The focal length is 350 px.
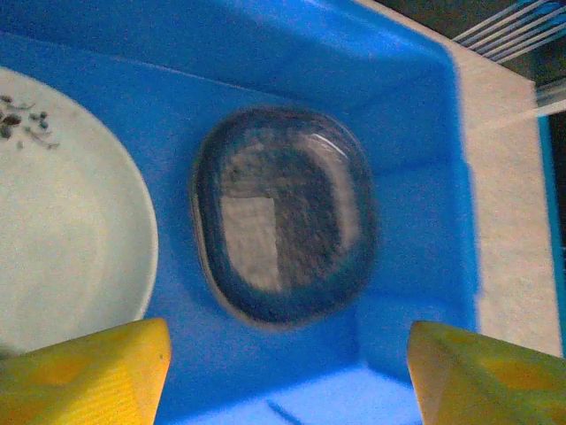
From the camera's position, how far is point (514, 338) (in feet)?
1.441

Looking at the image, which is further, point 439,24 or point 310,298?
point 439,24

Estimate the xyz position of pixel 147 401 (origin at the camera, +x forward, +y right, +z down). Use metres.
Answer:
(0.081, -0.032, 0.045)

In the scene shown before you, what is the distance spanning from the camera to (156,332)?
85 millimetres

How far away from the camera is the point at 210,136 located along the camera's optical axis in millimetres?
202

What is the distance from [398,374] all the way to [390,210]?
122 mm

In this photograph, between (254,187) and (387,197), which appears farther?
(387,197)

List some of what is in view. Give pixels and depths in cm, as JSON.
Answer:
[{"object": "cream plate", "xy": [62, 220], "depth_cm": 15.6}, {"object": "grey plate", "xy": [283, 218], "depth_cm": 24.0}, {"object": "plastic bin", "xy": [398, 80], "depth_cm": 23.7}]

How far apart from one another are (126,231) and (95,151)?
1.54 inches

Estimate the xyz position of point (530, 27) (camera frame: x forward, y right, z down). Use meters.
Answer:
(0.404, 0.293, -0.219)

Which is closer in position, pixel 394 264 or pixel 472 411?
pixel 472 411

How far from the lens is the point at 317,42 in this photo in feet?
0.630

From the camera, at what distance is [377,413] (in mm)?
214

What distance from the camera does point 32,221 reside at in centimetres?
15.5

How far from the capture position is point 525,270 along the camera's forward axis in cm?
47.5

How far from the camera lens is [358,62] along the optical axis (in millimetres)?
214

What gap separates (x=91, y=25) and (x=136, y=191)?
0.084 m

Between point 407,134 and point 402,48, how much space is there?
0.062m
